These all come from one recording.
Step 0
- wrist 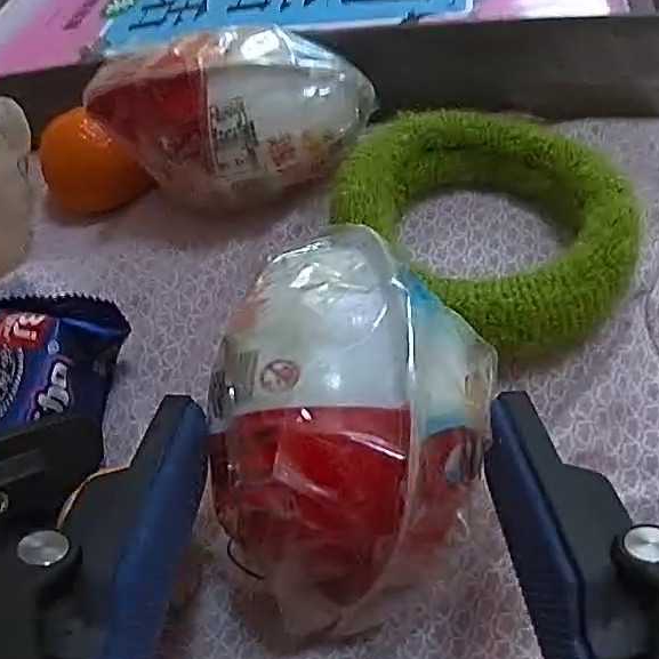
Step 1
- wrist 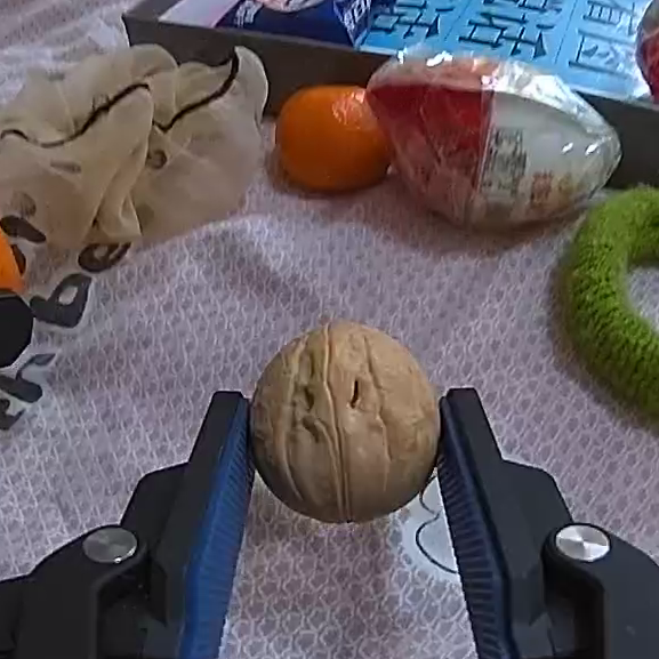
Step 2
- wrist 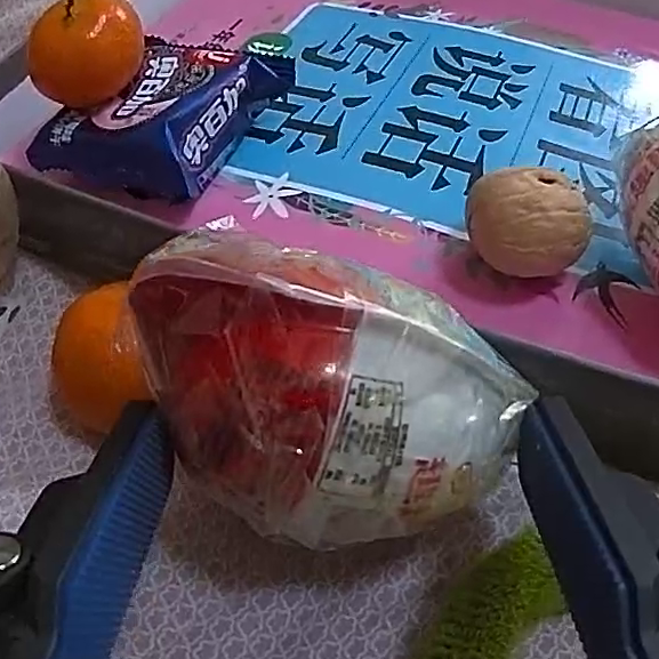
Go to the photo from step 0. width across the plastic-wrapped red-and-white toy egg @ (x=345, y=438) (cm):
5
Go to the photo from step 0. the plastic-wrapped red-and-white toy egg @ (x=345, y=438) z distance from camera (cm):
10
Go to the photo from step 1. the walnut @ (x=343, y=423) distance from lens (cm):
11
